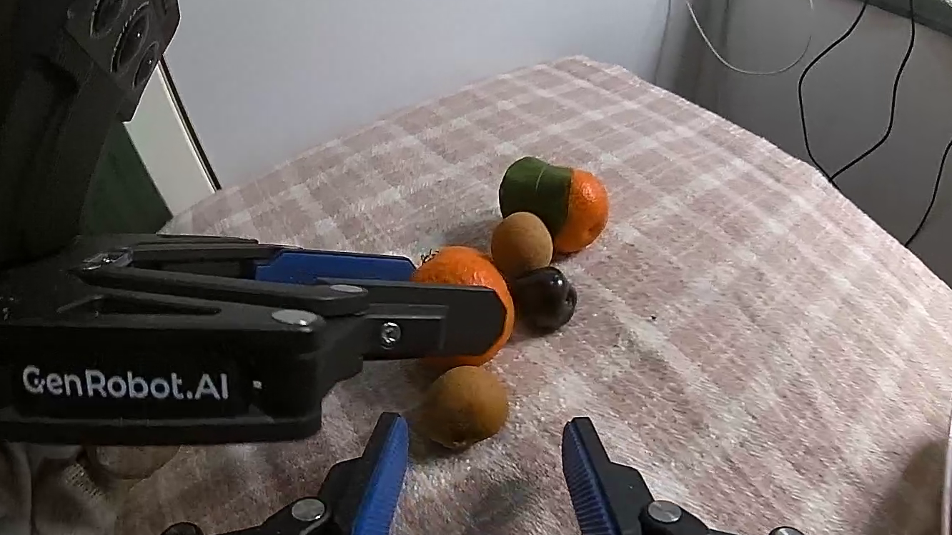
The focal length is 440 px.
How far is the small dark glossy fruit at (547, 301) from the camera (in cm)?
16.5
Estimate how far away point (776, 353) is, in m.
0.15
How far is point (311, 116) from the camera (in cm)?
29.6
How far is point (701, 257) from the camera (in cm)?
18.9
